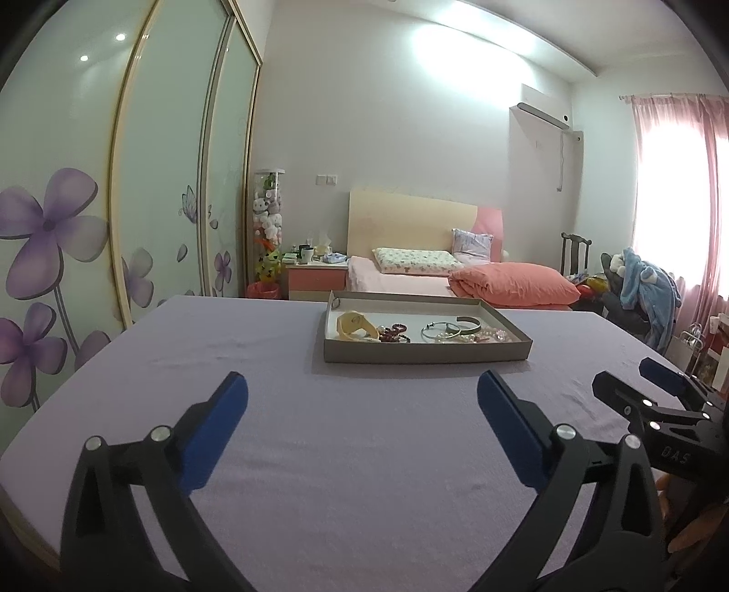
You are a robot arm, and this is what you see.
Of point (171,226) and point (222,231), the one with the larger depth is point (222,231).
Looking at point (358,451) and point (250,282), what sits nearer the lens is point (358,451).
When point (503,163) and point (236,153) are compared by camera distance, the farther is point (503,163).
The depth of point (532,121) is 2.16 metres.
